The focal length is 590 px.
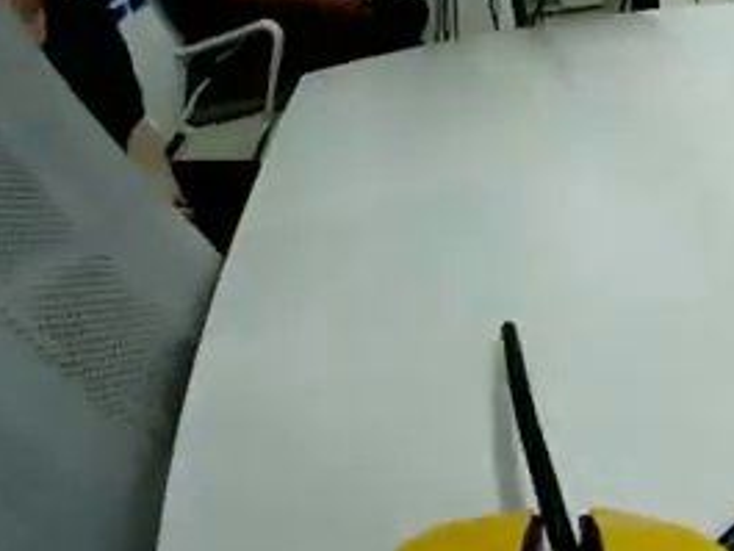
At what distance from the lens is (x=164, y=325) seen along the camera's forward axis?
278mm

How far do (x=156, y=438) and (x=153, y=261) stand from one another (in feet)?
0.29

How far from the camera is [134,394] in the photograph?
250 millimetres

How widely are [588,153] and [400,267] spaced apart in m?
0.12

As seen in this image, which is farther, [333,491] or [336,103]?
[336,103]

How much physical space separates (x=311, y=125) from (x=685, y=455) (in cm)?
34.9

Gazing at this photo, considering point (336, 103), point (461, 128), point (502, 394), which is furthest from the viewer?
point (336, 103)

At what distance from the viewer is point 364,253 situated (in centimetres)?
28.4

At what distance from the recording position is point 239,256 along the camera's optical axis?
0.32m

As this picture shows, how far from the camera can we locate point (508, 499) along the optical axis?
16.5 centimetres

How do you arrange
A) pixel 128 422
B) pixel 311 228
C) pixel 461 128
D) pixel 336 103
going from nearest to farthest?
pixel 128 422
pixel 311 228
pixel 461 128
pixel 336 103

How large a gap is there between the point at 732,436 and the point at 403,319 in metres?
0.14

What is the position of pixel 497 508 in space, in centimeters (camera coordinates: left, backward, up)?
(-3.5, -16.4, -7.0)

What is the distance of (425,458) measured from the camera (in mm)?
187

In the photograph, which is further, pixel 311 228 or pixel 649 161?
pixel 311 228

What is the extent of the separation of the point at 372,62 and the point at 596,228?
0.33 m

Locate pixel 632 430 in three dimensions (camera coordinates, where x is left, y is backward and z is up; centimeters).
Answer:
(-8.1, -16.6, -5.0)

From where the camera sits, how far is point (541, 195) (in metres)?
0.28

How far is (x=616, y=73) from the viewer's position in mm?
364

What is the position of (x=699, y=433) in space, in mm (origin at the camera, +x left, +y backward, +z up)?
(-100, -156, -51)

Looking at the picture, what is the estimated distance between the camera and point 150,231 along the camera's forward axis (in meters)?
0.29

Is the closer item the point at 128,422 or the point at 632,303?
the point at 632,303

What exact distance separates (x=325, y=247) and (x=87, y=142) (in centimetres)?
14.0
